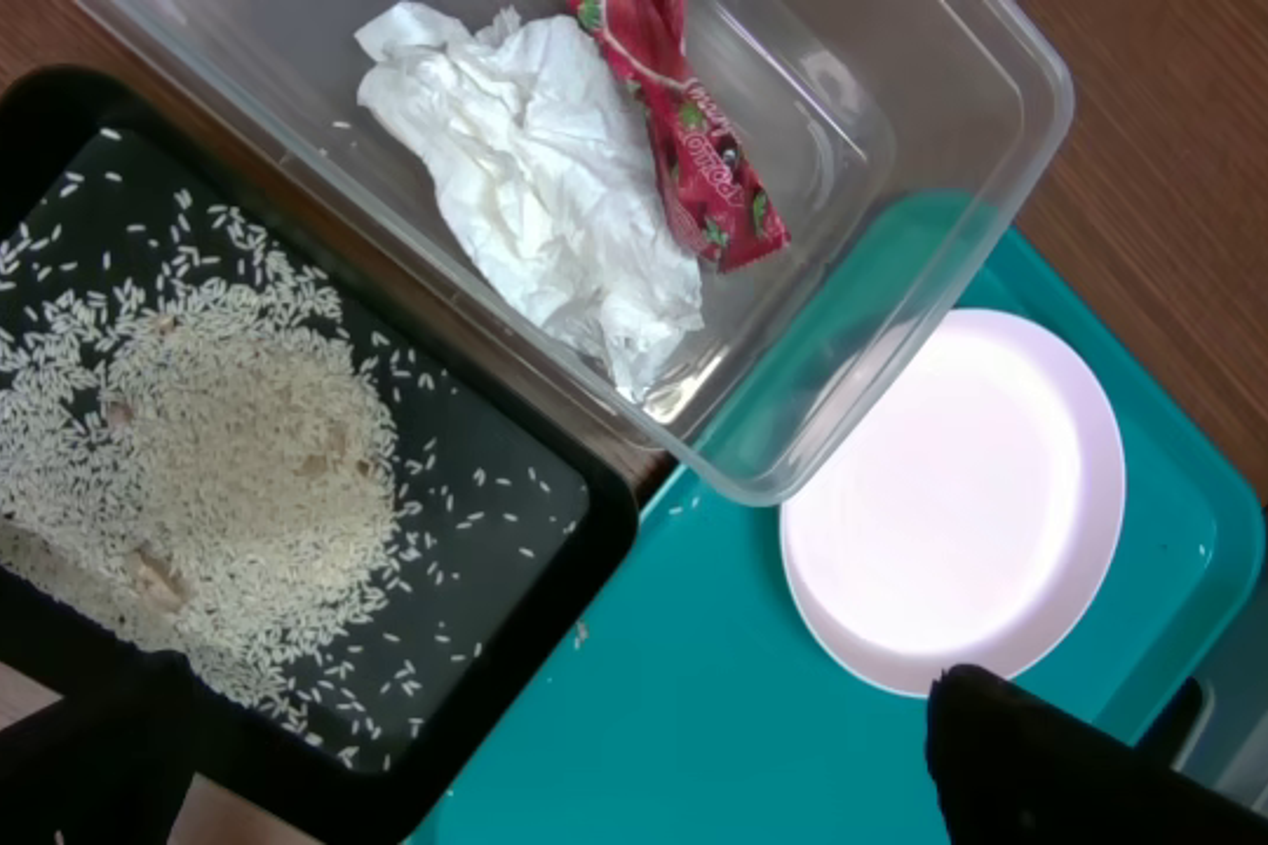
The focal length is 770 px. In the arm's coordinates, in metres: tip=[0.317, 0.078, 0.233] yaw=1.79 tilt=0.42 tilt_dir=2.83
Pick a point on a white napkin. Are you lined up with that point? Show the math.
White napkin: pixel (501, 102)
Where the gripper would land: (442, 449)
Offset right in the picture ≈ 0.020 m
Offset up in the picture ≈ 0.135 m
Picture right, in the arm's axes = (cos(yaw), sin(yaw)) = (cos(1.79), sin(1.79)) = (-0.217, 0.976)
Picture up, in the arm's axes = (-sin(yaw), cos(yaw)) = (-0.976, -0.217)
Move = offset right · picture right + offset up · picture up = 0.020 · (-0.217, 0.976) + 0.135 · (-0.976, -0.217) = (-0.136, -0.010) m
Goal = tip + move = (0.317, 0.078) + (-0.136, -0.010) = (0.181, 0.068) m
Length of the move = √((-0.136)² + (-0.010)²) = 0.136 m
Lined up (within 0.02 m)? 0.136 ≥ 0.02, so no
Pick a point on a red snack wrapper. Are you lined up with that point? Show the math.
Red snack wrapper: pixel (731, 231)
Where the gripper would land: (442, 449)
Offset right in the picture ≈ 0.105 m
Offset up in the picture ≈ 0.088 m
Picture right, in the arm's axes = (cos(yaw), sin(yaw)) = (cos(1.79), sin(1.79)) = (-0.217, 0.976)
Picture up, in the arm's axes = (-sin(yaw), cos(yaw)) = (-0.976, -0.217)
Move = offset right · picture right + offset up · picture up = 0.105 · (-0.217, 0.976) + 0.088 · (-0.976, -0.217) = (-0.109, 0.083) m
Goal = tip + move = (0.317, 0.078) + (-0.109, 0.083) = (0.208, 0.161) m
Length of the move = √((-0.109)² + 0.083²) = 0.137 m
Lined up (within 0.02 m)? 0.137 ≥ 0.02, so no
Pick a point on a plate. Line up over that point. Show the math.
Plate: pixel (949, 529)
Where the gripper would land: (442, 449)
Offset right in the picture ≈ 0.249 m
Offset up in the picture ≈ -0.043 m
Picture right, in the arm's axes = (cos(yaw), sin(yaw)) = (cos(1.79), sin(1.79)) = (-0.217, 0.976)
Picture up, in the arm's axes = (-sin(yaw), cos(yaw)) = (-0.976, -0.217)
Move = offset right · picture right + offset up · picture up = 0.249 · (-0.217, 0.976) + (-0.043) · (-0.976, -0.217) = (-0.012, 0.252) m
Goal = tip + move = (0.317, 0.078) + (-0.012, 0.252) = (0.305, 0.330) m
Length of the move = √((-0.012)² + 0.252²) = 0.252 m
Lined up before the move (within 0.02 m)? 0.252 ≥ 0.02, so no
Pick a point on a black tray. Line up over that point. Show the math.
Black tray: pixel (365, 806)
Where the gripper would land: (442, 449)
Offset right in the picture ≈ -0.035 m
Offset up in the picture ≈ -0.156 m
Picture right, in the arm's axes = (cos(yaw), sin(yaw)) = (cos(1.79), sin(1.79)) = (-0.217, 0.976)
Picture up, in the arm's axes = (-sin(yaw), cos(yaw)) = (-0.976, -0.217)
Move = offset right · picture right + offset up · picture up = -0.035 · (-0.217, 0.976) + (-0.156) · (-0.976, -0.217) = (0.160, 0.000) m
Goal = tip + move = (0.317, 0.078) + (0.160, 0.000) = (0.477, 0.078) m
Length of the move = √(0.160² + 0.000²) = 0.160 m
Lined up before the move (within 0.02 m)? 0.160 ≥ 0.02, so no
